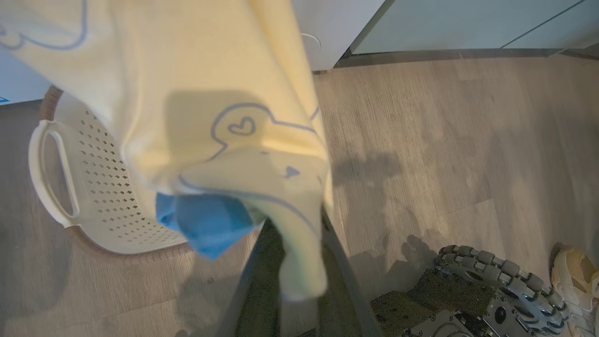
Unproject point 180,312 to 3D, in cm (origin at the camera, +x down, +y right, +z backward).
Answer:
(25.1, -19.7, -38.0)

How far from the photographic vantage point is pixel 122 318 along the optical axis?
0.358 m

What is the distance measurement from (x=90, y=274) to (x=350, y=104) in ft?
1.905

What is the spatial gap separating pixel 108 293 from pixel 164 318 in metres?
0.097

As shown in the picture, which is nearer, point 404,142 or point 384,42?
point 384,42

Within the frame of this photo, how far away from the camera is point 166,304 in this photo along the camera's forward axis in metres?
0.377

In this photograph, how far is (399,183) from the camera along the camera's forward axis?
0.534 m

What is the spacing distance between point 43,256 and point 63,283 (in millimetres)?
54

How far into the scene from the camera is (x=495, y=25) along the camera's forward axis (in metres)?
0.410

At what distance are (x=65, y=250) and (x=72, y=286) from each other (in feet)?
0.194

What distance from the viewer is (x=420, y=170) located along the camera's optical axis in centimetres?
55.8

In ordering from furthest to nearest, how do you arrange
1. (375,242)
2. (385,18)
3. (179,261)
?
(375,242)
(179,261)
(385,18)

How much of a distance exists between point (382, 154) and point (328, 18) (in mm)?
332

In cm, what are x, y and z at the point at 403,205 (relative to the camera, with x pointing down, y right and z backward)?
(9.5, 24.3, -52.7)

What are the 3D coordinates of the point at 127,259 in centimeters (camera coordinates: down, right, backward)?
(10.7, -19.1, -25.2)

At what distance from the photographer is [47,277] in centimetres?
34.0

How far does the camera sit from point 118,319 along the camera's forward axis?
356mm

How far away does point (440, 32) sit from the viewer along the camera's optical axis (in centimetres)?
40.1

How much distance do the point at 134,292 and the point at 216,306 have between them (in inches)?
5.38

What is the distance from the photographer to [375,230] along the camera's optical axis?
49.6cm

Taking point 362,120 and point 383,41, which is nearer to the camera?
point 383,41

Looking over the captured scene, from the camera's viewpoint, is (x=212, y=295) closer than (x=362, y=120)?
Yes

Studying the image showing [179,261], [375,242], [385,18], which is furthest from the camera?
[375,242]
